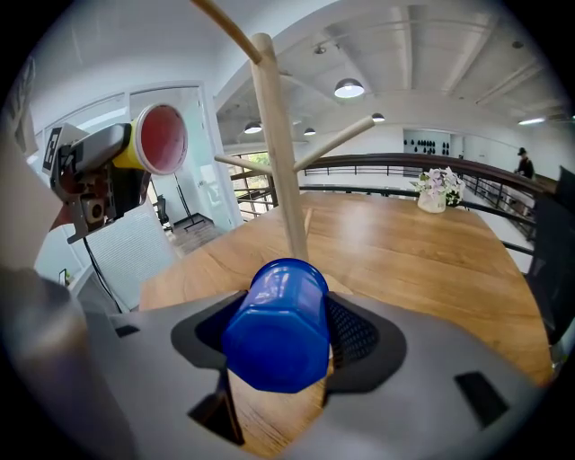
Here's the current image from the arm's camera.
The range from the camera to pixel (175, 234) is 2999 mm.
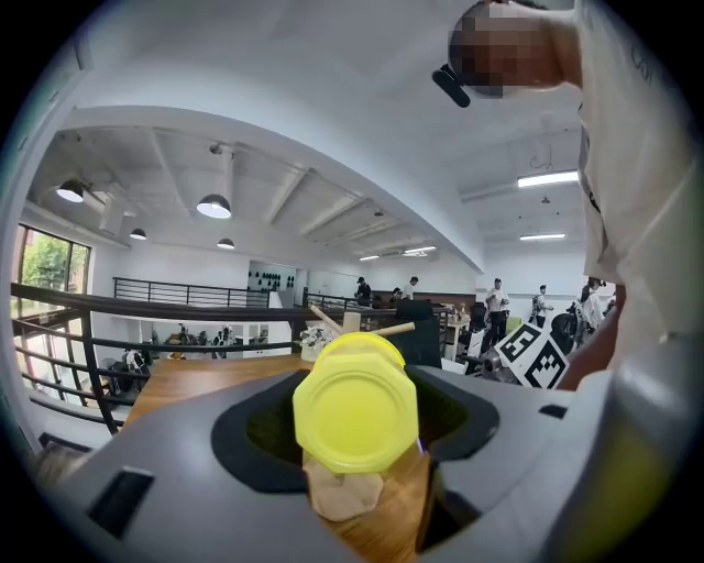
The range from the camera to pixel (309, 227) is 6136 mm.
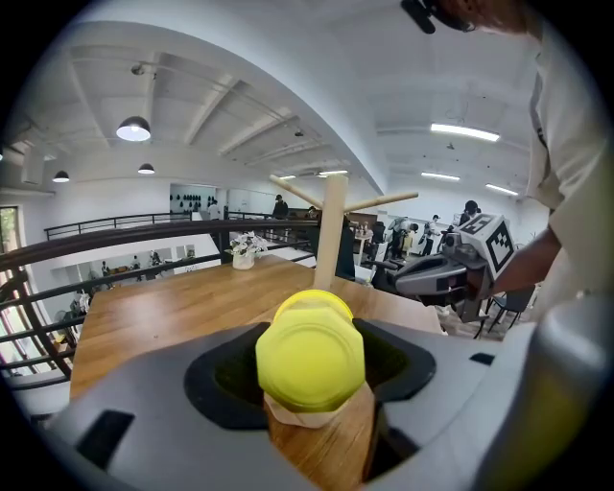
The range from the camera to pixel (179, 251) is 5035 mm.
